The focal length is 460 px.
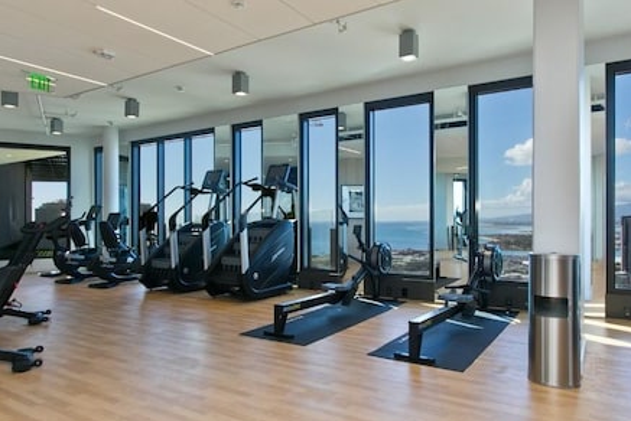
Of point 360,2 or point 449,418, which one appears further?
point 360,2

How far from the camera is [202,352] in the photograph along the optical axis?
4.20m

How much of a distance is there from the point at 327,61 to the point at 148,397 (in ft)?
16.1

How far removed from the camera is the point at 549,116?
3861mm

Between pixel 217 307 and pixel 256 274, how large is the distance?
748 millimetres

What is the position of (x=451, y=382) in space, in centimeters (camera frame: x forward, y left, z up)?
(337, -101, -128)

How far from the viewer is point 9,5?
12.1 feet

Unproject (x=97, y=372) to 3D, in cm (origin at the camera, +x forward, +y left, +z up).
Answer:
(367, 174, -130)

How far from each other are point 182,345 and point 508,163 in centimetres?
529

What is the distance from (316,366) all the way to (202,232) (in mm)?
4439

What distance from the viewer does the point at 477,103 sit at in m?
6.60

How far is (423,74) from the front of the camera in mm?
6902

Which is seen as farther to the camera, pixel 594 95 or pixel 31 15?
pixel 594 95

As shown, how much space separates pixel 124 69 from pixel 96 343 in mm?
3069

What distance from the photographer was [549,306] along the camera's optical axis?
134 inches

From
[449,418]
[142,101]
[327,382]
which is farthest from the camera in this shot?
[142,101]

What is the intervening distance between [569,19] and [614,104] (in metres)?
2.35

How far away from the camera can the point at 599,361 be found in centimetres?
383

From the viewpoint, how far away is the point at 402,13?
4.88 m

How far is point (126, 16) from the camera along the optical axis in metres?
3.93

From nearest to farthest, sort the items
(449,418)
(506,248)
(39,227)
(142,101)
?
(449,418) < (39,227) < (506,248) < (142,101)

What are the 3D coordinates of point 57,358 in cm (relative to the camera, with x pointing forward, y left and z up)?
(406, 227, -130)

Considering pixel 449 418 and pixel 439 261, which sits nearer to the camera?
pixel 449 418
